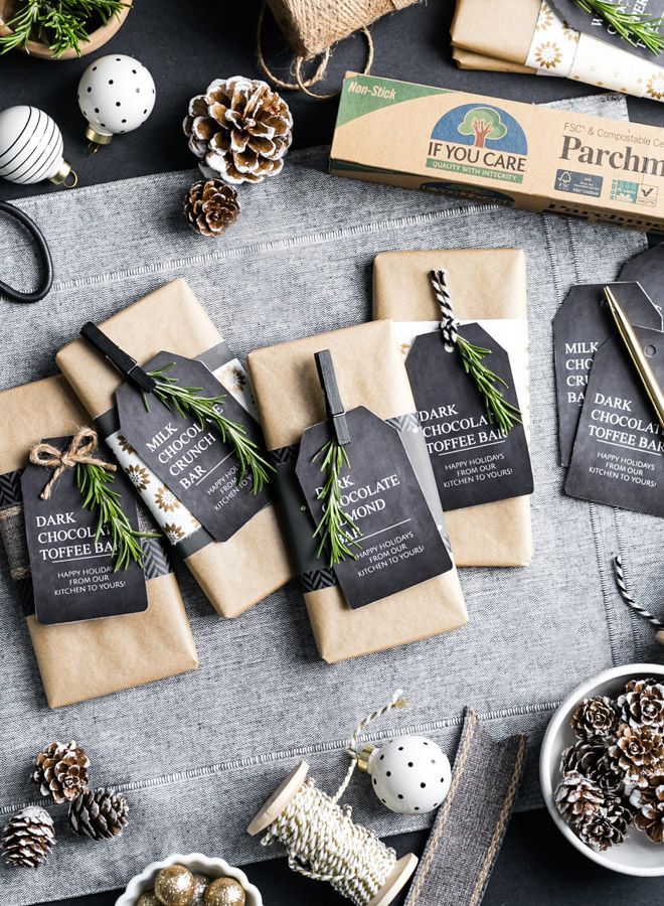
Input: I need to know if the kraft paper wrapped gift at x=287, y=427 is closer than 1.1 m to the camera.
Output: yes
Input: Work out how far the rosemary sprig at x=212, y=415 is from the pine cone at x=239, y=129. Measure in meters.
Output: 0.163
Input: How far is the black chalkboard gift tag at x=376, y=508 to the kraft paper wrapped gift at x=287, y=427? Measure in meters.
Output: 0.068
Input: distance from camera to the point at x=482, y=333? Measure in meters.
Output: 0.736
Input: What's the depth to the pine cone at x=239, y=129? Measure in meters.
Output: 0.721
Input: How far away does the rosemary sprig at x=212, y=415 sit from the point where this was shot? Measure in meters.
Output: 0.712
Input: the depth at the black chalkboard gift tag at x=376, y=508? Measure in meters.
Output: 0.714
